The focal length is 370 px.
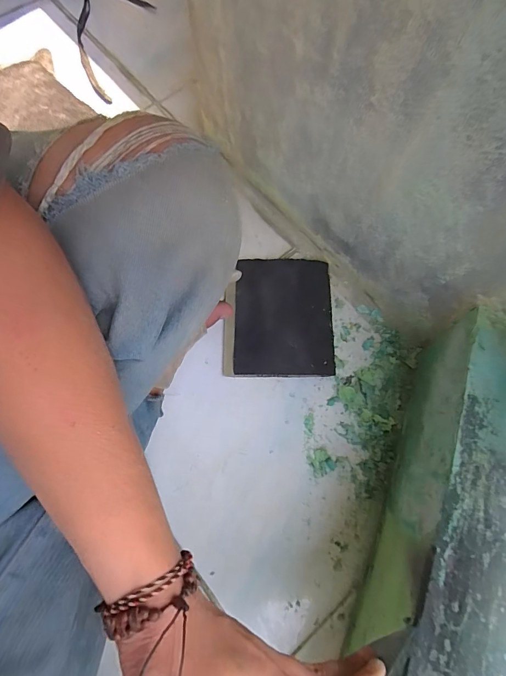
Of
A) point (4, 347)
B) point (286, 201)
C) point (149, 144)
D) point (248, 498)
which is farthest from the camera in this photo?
point (286, 201)

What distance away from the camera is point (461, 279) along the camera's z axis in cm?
30.5

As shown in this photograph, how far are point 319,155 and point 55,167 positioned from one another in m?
0.228

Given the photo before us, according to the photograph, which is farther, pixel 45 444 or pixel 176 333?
pixel 176 333

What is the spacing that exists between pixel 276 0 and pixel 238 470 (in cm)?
39.6

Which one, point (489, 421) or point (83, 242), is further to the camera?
point (489, 421)

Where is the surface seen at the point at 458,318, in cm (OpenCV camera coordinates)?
(18.4, -1.7, 33.2)

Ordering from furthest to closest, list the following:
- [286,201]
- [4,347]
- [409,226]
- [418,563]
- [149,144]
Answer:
[286,201]
[409,226]
[418,563]
[149,144]
[4,347]

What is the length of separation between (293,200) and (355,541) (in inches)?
14.19

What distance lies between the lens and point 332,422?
1.268 feet

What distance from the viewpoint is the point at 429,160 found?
0.261 m

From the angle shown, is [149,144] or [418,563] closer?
[149,144]

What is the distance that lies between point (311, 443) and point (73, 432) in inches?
10.15

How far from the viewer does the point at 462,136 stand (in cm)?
23.3

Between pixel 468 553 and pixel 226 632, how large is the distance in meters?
0.167

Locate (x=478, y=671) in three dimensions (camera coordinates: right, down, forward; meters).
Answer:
(0.137, 0.203, 0.226)

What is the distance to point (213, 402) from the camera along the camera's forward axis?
385 millimetres

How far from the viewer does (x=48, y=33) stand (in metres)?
0.577

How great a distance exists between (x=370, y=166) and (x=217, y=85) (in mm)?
200

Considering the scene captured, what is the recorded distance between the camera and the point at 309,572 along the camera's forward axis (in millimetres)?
344

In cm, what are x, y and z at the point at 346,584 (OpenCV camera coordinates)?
(8.6, 22.7, 34.2)

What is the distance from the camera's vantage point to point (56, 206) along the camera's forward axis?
20.6 cm

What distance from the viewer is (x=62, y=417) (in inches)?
6.82
